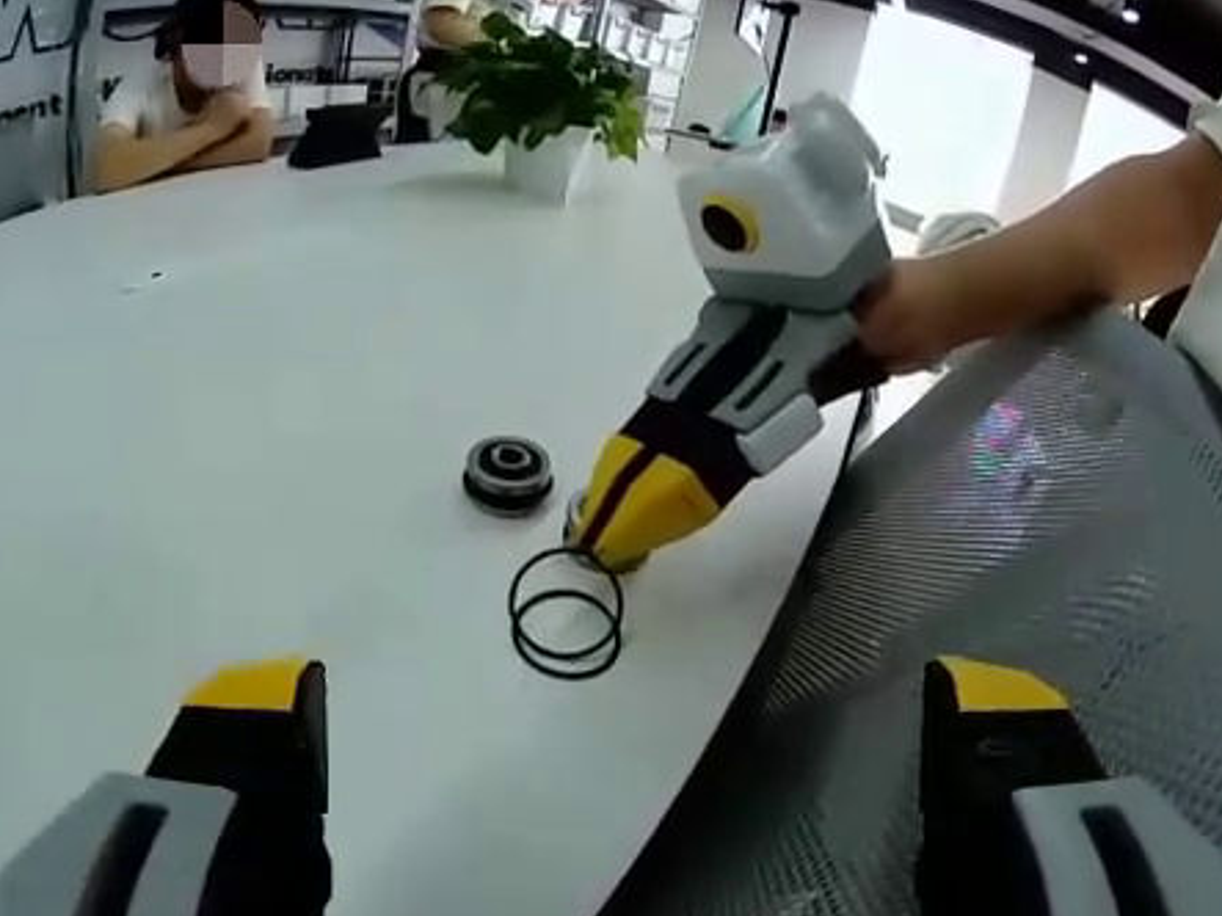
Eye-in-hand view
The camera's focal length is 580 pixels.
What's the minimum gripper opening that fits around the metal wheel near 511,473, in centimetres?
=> Approximately 4.2 cm
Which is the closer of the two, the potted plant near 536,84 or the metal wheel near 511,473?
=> The metal wheel
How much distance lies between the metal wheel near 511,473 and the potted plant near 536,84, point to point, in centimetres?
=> Approximately 75.7 cm
